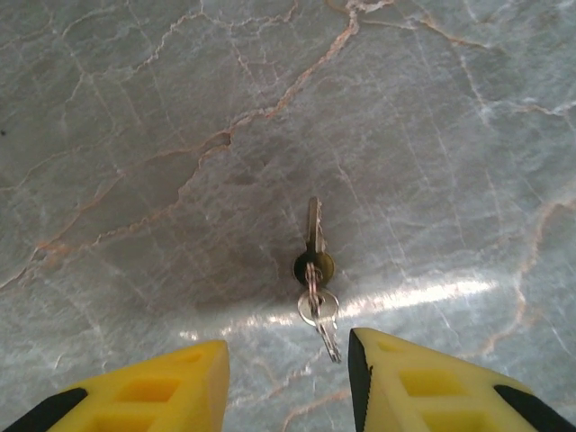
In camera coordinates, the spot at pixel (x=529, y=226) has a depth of 12.3 cm.
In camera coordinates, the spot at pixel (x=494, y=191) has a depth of 12.0 cm.
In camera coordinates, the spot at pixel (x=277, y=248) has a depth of 12.0 cm.
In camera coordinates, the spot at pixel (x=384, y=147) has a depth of 11.6 cm.
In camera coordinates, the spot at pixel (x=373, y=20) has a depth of 10.9 cm.
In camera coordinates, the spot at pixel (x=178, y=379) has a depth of 7.0 cm.
